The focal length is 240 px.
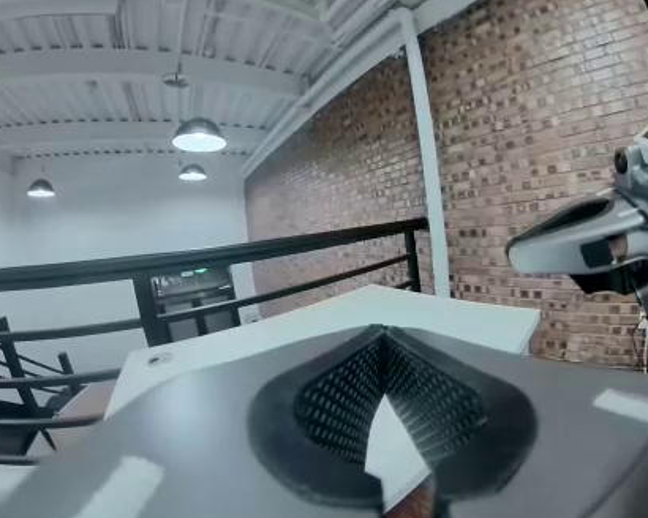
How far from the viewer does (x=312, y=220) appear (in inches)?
119.66

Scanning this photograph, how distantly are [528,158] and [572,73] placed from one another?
1.690 feet

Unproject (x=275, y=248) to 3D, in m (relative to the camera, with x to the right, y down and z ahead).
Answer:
(-0.206, -0.041, 1.042)

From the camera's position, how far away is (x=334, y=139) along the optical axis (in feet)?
7.627

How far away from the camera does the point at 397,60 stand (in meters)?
1.404

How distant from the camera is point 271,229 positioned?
4.537 meters

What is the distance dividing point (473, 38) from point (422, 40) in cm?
44.3

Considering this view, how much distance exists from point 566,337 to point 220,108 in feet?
15.775

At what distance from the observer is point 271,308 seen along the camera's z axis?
17.924 feet

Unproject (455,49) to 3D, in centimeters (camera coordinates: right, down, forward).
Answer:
(79.8, -133.5, 99.6)

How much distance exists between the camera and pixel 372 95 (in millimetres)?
1727

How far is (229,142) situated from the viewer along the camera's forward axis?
4.304 meters

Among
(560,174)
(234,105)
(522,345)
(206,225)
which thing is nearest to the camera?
(522,345)

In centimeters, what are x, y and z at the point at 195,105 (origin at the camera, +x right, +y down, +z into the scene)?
(-211.2, -223.0, 311.1)

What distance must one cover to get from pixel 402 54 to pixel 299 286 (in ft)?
6.048

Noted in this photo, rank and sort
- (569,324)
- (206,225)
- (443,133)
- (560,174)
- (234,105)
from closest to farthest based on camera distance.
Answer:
(560,174), (569,324), (443,133), (234,105), (206,225)

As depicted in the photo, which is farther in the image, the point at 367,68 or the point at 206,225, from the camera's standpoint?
the point at 206,225

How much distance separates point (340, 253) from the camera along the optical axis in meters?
2.598

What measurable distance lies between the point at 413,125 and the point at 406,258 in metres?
0.962

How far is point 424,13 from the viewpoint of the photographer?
3.533 feet

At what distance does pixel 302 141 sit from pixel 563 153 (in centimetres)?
289.3

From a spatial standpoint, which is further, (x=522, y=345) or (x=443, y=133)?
(x=443, y=133)
